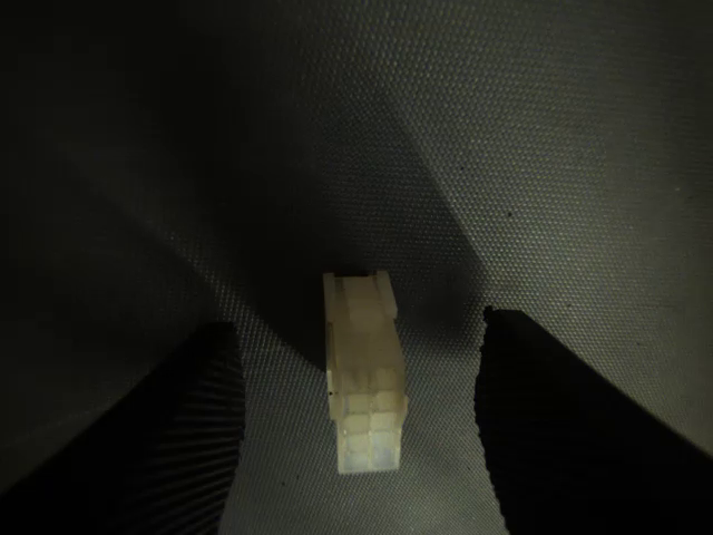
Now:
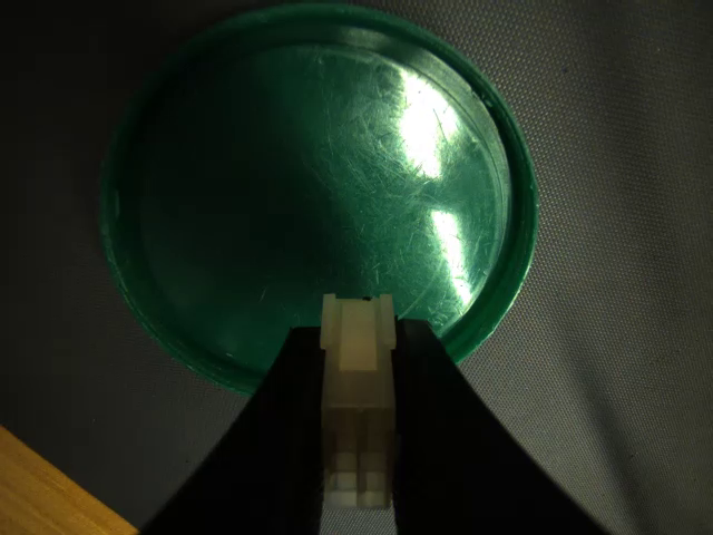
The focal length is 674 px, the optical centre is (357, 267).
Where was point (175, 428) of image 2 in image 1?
out of view
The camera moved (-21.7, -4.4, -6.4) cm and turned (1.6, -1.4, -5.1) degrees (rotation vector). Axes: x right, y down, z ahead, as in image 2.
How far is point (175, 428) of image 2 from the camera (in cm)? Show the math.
In image 1: out of view, so can't triangulate
Estimated depth ≈ 19.2 cm
